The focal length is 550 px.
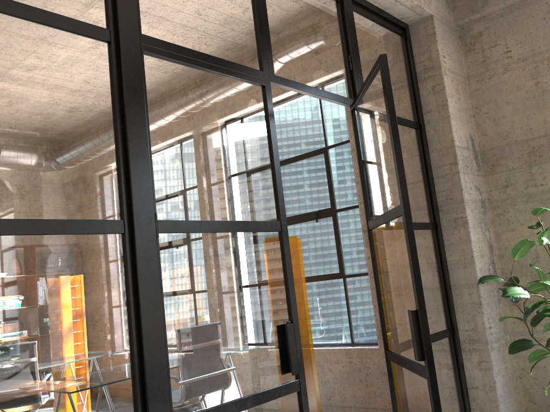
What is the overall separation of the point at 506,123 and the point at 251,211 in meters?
2.50

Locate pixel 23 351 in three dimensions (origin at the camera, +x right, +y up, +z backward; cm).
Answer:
(-77, -45, -172)

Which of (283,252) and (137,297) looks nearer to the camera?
(137,297)

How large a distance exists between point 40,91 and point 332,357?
3.93m

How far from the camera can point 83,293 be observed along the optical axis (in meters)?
1.90

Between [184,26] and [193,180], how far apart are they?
71 centimetres

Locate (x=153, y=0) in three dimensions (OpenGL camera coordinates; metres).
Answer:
(-0.52, 0.89, -2.36)

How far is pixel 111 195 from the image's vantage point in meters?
2.04

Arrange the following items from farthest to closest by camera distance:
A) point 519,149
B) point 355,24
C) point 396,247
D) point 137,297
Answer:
point 519,149, point 355,24, point 396,247, point 137,297

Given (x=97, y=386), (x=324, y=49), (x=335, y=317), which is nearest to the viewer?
(x=97, y=386)

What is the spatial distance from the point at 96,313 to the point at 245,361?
2.42 ft

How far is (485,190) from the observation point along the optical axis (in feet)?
13.8

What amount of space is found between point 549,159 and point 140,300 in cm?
318

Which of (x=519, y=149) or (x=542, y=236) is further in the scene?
(x=519, y=149)

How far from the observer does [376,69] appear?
2750 millimetres

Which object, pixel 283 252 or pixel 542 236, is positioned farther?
pixel 542 236

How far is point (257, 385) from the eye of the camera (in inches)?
94.9

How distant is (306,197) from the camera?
548 centimetres

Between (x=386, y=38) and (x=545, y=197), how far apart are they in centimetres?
162

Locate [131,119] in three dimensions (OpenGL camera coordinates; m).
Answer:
(-0.55, 0.33, -2.13)

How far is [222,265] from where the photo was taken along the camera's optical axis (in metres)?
2.39

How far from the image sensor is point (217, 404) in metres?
2.23

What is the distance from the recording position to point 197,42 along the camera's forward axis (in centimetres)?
251
